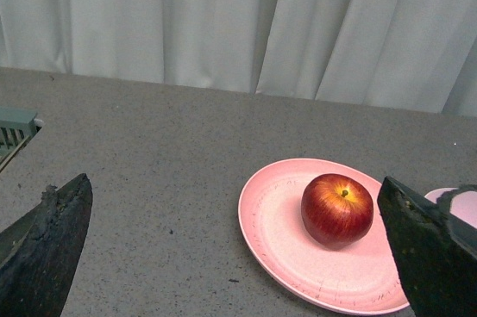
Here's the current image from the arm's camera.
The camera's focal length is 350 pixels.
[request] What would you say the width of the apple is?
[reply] 78 mm
